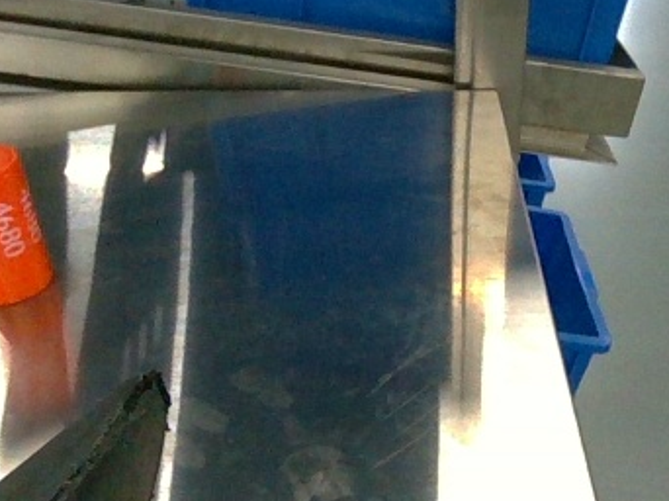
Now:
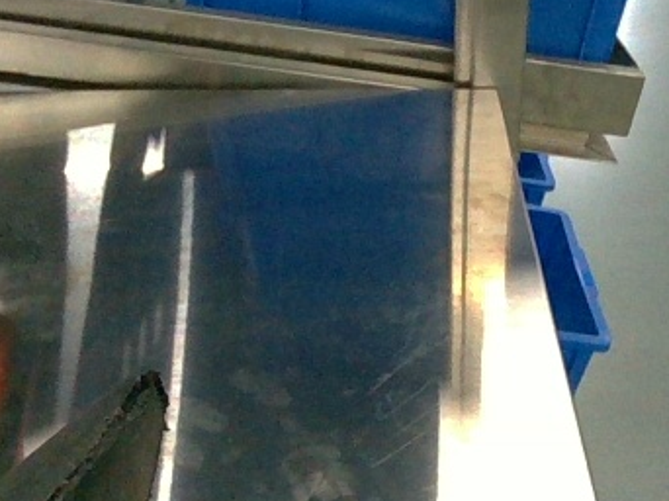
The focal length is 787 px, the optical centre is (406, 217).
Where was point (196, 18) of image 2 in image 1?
[197, 20]
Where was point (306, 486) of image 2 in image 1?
[307, 487]
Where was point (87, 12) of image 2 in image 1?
[87, 14]
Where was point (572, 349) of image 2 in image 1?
[572, 350]
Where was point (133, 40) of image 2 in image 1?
[134, 41]
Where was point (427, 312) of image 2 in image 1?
[427, 313]
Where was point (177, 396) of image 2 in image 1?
[178, 397]
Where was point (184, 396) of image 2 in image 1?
[185, 397]
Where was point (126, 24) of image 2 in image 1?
[127, 25]
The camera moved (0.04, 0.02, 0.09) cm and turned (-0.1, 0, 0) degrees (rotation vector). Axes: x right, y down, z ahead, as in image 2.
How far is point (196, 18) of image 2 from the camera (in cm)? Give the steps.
Match in image 1: (197, 20)
Lens distortion: small
Without the rotation = (197, 20) rotated by (0.1, 0, 0) degrees = (197, 19)
Parallax in x = 197 - 196 = 1 px, too small to triangulate
Depth ~ 76.7 cm
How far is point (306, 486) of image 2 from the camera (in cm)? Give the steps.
Match in image 1: (307, 487)
Lens distortion: small
Without the rotation = (307, 487) rotated by (0.1, 0, 0) degrees = (307, 485)
Parallax in x = 307 - 306 = 1 px, too small to triangulate
Depth ~ 34.4 cm
